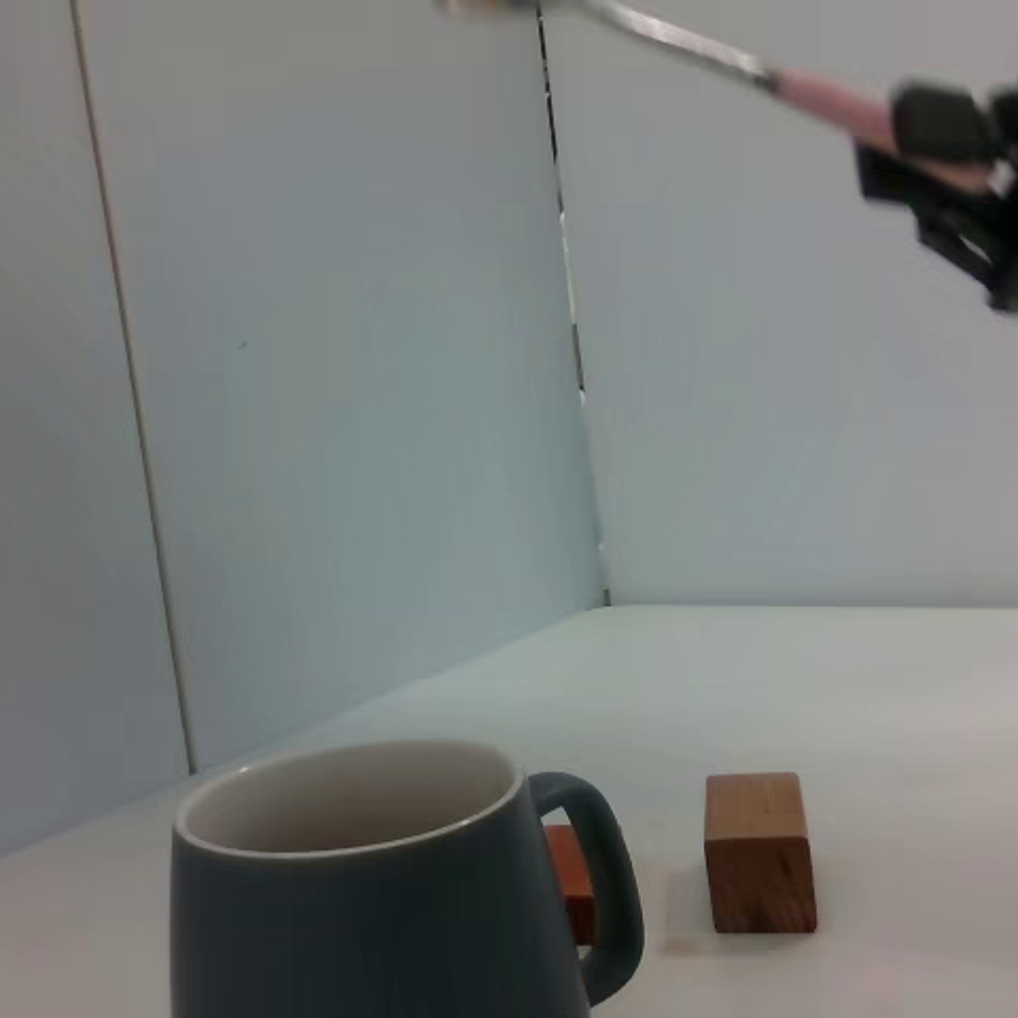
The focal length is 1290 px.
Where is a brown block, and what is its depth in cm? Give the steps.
Location: (758, 859)
Edge pixels: (706, 859), (809, 850)
Span in pixels = sqrt((809 - 706)^2 + (859 - 850)^2) = 103 px
Real span: about 2.9 cm
Depth = focal length * real span / span in pixels = 1290 * 2.9 / 103 = 36.3 cm
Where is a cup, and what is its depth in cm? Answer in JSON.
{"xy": [363, 881], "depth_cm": 24.0}
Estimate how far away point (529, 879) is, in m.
0.255
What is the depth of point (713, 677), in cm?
67.7
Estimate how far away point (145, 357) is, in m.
0.604
